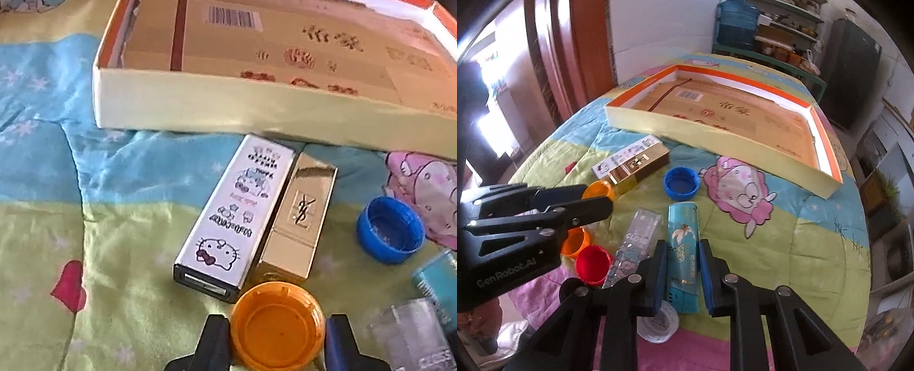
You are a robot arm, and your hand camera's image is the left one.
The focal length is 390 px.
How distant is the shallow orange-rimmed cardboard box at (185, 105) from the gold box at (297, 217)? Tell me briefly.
About 7.2 centimetres, straight-line.
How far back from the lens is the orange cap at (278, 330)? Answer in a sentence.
It's 11.6 centimetres away.
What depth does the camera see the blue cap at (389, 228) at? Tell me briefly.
Maybe 16.9 centimetres.
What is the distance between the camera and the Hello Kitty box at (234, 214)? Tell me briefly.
Close to 15.1 centimetres.
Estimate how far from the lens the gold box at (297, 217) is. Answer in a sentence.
I'd estimate 14.9 centimetres.
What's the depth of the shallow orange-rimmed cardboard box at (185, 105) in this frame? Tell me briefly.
17.5 centimetres.
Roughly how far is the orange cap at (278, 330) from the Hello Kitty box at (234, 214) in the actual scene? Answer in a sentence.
I'd say 5.0 centimetres.
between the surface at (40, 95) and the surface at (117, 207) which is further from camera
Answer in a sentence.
The farther one is the surface at (40, 95).
